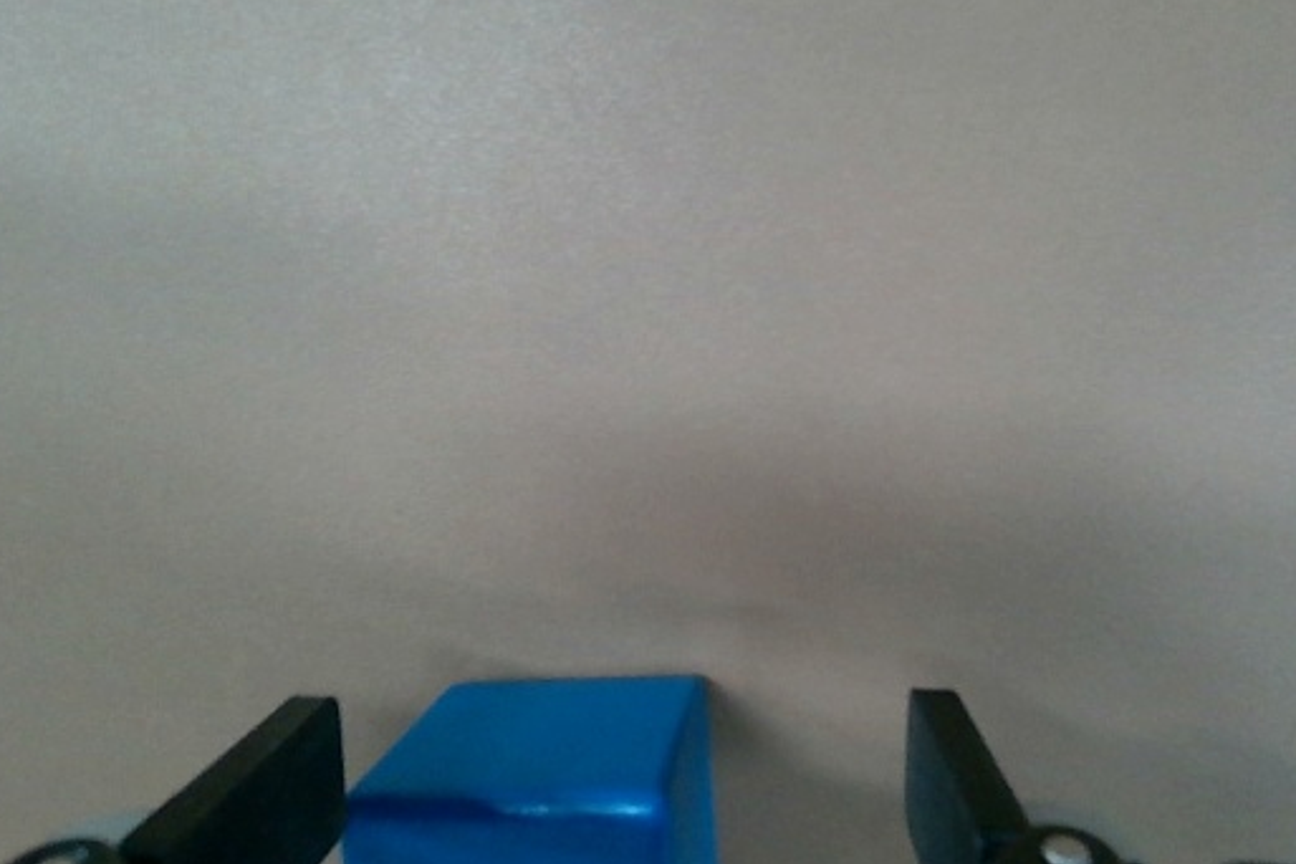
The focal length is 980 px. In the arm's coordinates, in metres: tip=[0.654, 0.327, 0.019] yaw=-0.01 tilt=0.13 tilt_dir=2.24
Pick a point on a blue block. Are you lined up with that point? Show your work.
Blue block: pixel (536, 819)
Spot straight below the gripper: (634, 713)
Offset right in the picture: about -0.009 m
Offset up in the picture: about -0.005 m
Picture right, in the arm's axes = (cos(yaw), sin(yaw)) = (cos(-0.01), sin(-0.01)) = (1.000, -0.010)
Picture up, in the arm's axes = (-sin(yaw), cos(yaw)) = (0.010, 1.000)
Move = offset right * picture right + offset up * picture up = -0.009 * (1.000, -0.010) + (-0.005) * (0.010, 1.000) = (-0.009, -0.005) m
Goal = tip + move = (0.654, 0.327) + (-0.009, -0.005) = (0.645, 0.322) m
Length of the move = sqrt((-0.009)^2 + (-0.005)^2) = 0.010 m
Lined up (within 0.02 m)? 0.010 < 0.02, so yes
